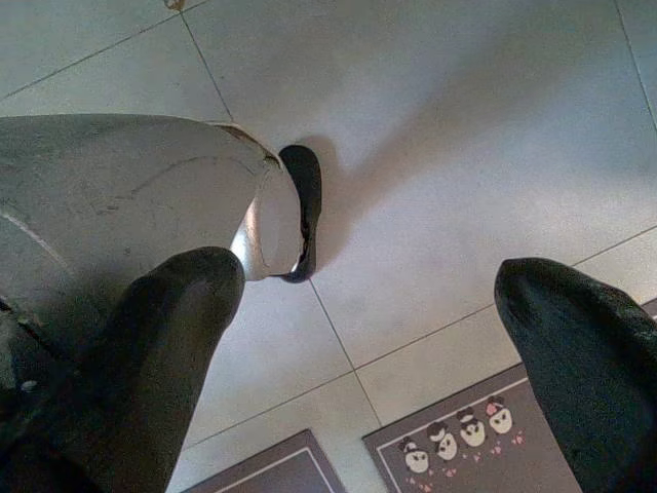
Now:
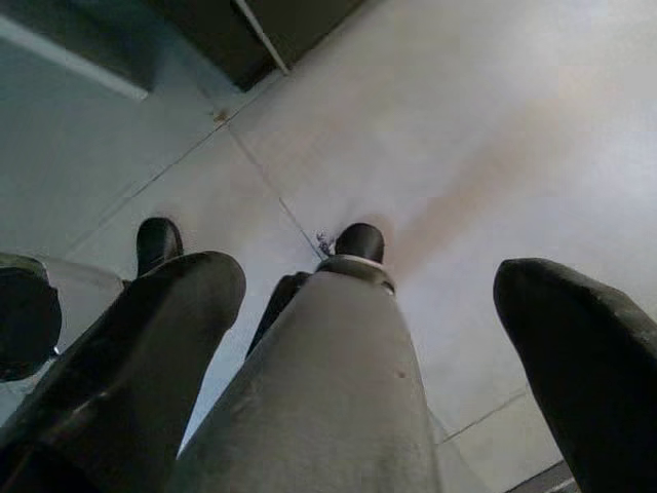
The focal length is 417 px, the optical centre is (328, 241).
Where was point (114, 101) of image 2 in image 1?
out of view
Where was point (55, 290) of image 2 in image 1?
moved
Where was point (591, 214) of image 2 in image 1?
[519, 186]
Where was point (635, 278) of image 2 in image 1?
[539, 248]
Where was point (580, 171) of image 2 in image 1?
[518, 146]
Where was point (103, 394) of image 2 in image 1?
on the gripper
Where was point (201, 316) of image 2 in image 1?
on the gripper
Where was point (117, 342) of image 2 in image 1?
on the gripper
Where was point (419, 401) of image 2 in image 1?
moved
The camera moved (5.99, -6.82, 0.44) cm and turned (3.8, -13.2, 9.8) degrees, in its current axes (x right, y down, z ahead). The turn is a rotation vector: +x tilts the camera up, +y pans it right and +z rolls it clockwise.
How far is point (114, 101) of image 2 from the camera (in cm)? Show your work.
Match in image 1: out of view, so can't triangulate
Estimated depth ~ 61.1 cm
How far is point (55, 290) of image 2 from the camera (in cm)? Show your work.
Match in image 1: it moved, so can't triangulate
Estimated depth ~ 31.0 cm
